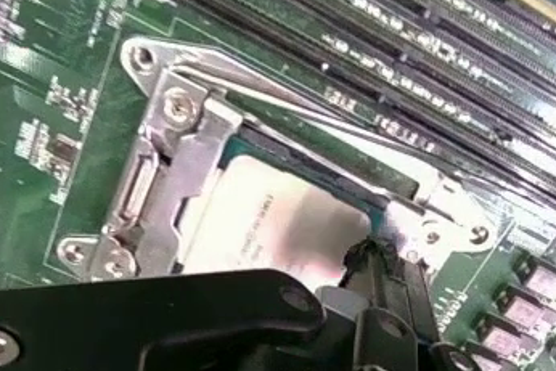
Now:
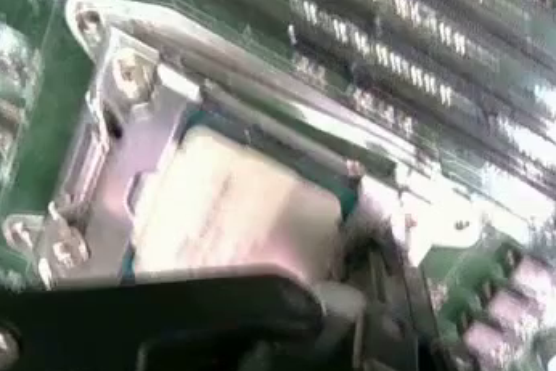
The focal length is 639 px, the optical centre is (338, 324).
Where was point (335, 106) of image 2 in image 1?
[364, 134]
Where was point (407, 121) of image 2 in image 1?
[429, 146]
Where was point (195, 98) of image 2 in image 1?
[237, 130]
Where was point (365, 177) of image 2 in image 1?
[392, 195]
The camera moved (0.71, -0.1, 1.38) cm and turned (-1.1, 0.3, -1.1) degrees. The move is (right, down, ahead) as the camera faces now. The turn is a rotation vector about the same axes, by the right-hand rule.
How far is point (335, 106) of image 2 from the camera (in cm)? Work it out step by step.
Match in image 1: (364, 134)
Lens distortion: small
Corrected for the turn = (364, 134) rotated by (1.1, -0.3, 1.1) degrees = (365, 121)
Shift in x = 365 - 335 = 30 px
Pixels from centre = 365 - 338 = 27 px
Depth = (focal length * move right - pixels from centre * move ahead) / shift = (639 * 0.71 - 27 * 1.38) / 30 = (453.69 - 37.26) / 30 = 416.43 / 30 = 13.9 cm
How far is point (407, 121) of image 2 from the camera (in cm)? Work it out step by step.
Match in image 1: (429, 146)
Lens distortion: small
Corrected for the turn = (429, 146) rotated by (1.1, -0.3, 1.1) degrees = (430, 135)
Shift in x = 430 - 407 = 23 px
Pixels from centre = 430 - 338 = 92 px
Depth = (focal length * move right - pixels from centre * move ahead) / shift = (639 * 0.71 - 92 * 1.38) / 23 = (453.69 - 126.96) / 23 = 326.73 / 23 = 14.2 cm
